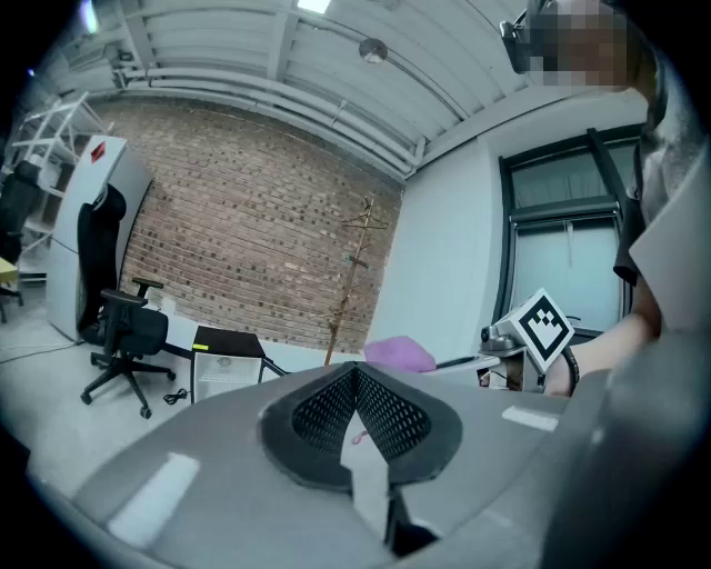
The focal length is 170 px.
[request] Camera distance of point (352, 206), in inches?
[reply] From the lens, point (352, 206) is about 66.2 inches away.
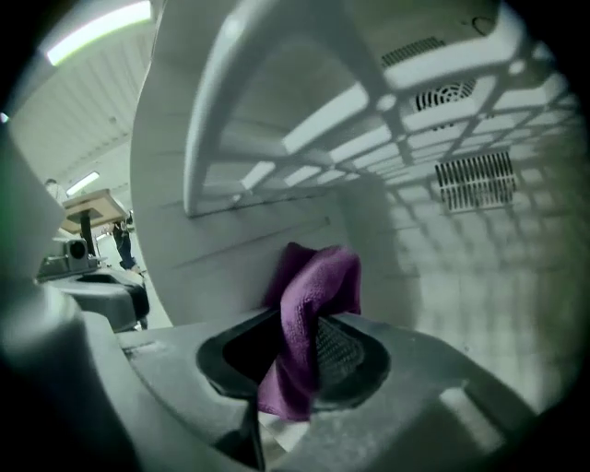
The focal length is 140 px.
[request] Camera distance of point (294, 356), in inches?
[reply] From the lens, point (294, 356) is about 3.2 inches away.
